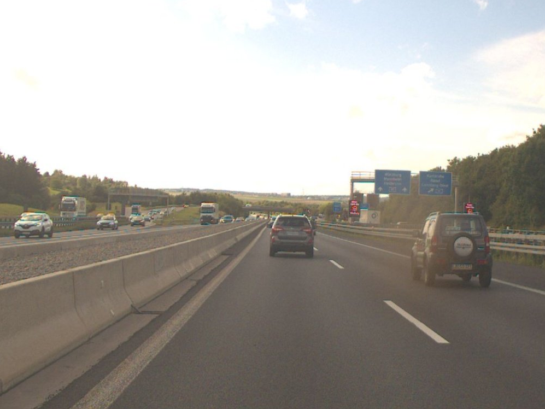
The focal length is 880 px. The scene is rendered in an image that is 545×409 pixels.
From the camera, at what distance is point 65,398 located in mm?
7643

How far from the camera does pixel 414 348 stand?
10537mm

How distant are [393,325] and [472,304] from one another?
4.23m

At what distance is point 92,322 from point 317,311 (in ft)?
15.2

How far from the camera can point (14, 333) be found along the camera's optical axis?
8.65 meters

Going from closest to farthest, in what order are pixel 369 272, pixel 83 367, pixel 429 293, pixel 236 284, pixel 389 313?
pixel 83 367, pixel 389 313, pixel 429 293, pixel 236 284, pixel 369 272

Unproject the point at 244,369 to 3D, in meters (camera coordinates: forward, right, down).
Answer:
(9.37, -0.30, 1.67)

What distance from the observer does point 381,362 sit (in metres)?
9.61

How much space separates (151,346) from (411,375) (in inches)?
139

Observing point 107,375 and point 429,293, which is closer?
point 107,375

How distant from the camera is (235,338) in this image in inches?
450

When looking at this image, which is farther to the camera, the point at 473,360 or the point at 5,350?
the point at 473,360

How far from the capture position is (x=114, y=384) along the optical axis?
27.3 ft

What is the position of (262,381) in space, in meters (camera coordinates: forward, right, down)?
(8.42, -0.10, 1.62)

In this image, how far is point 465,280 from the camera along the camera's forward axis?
65.4 feet

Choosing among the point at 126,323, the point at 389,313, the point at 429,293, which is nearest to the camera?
the point at 126,323

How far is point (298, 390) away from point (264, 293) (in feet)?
34.4

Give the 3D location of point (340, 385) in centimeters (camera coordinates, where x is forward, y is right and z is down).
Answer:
(836, 64, 164)

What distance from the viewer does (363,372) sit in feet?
29.5

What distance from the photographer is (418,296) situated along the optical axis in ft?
59.9

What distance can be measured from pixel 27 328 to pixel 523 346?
5917 millimetres

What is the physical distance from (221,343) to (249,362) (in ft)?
4.98

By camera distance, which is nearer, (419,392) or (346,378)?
(419,392)
